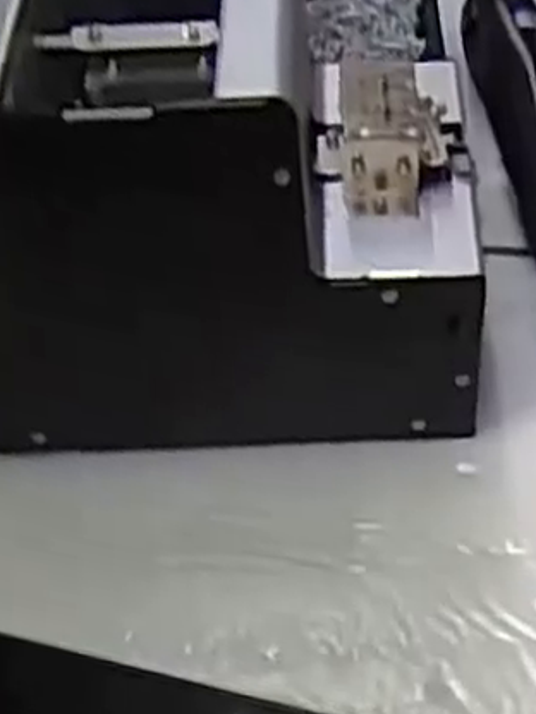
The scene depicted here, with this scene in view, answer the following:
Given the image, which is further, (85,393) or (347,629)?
(85,393)

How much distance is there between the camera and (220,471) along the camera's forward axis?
0.45 meters

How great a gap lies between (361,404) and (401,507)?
0.129 feet

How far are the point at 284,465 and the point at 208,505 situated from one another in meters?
0.03

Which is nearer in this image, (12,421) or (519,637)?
(519,637)

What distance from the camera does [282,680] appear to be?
386 mm

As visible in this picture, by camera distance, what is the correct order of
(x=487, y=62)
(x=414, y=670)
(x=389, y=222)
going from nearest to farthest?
(x=414, y=670)
(x=389, y=222)
(x=487, y=62)

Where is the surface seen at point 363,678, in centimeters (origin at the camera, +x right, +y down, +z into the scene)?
(2.9, 9.9, 38.2)

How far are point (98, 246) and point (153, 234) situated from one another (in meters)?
0.02

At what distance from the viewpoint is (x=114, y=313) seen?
1.381ft

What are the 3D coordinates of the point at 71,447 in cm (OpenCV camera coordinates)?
(-7.0, 3.3, 46.0)

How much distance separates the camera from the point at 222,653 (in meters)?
0.40

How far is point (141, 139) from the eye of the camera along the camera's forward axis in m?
0.37

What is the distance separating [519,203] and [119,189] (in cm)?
20.2

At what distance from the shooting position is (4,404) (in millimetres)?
447

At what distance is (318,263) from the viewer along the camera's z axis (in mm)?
403

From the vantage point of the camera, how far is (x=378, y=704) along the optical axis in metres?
0.38

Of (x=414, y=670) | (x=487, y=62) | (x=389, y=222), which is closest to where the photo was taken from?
(x=414, y=670)

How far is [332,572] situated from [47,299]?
0.13m

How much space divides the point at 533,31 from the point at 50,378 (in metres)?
0.26

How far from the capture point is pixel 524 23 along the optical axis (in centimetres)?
56.6

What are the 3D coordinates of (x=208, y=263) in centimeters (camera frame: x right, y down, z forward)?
(-1.8, -2.8, 40.5)
